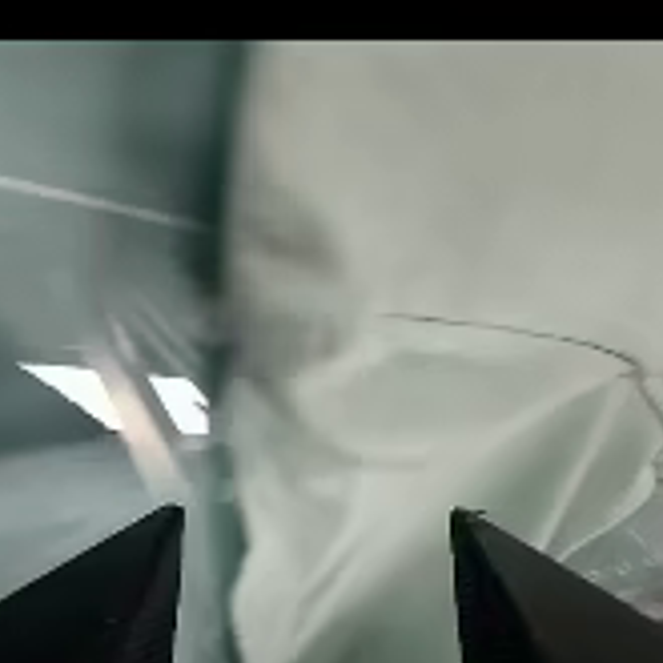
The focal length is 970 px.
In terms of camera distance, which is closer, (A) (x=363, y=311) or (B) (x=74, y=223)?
(B) (x=74, y=223)

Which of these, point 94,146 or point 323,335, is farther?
point 323,335

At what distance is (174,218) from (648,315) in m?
0.19

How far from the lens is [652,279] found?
0.945 ft

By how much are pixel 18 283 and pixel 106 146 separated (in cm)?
2.5

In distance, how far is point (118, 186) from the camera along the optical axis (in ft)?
0.49

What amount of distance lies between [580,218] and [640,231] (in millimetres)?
34

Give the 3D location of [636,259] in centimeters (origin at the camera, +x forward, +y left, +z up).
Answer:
(27.3, -8.6, 2.0)

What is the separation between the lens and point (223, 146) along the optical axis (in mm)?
158

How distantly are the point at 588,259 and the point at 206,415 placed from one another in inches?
4.62

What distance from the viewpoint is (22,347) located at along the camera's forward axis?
15.6cm

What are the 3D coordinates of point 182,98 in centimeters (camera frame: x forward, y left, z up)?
(14.9, 2.3, 3.5)

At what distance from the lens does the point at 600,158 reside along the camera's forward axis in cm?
23.1

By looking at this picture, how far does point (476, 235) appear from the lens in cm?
21.6

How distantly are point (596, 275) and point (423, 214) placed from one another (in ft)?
0.28

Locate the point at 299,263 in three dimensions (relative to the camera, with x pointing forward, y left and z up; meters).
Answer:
(0.185, 0.006, 0.013)

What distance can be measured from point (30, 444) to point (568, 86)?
0.13 metres

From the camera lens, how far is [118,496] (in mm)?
190

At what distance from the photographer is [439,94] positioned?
0.18 metres

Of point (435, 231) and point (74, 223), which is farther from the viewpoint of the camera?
point (435, 231)

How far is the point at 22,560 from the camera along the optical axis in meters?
0.18
